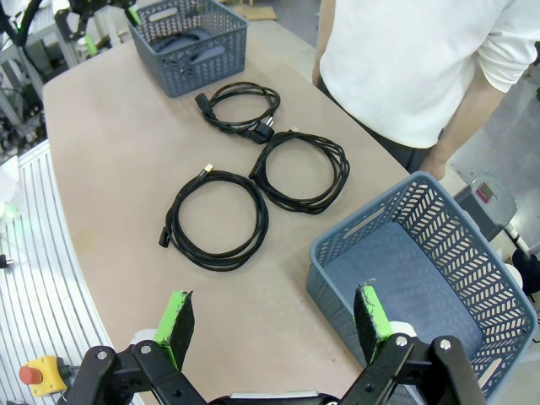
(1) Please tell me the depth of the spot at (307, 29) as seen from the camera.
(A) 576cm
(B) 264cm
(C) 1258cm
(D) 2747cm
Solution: B
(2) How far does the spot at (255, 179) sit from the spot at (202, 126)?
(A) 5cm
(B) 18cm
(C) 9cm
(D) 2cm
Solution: B
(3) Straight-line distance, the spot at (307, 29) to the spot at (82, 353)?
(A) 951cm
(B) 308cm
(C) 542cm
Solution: B
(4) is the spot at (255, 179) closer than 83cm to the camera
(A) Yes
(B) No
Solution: A
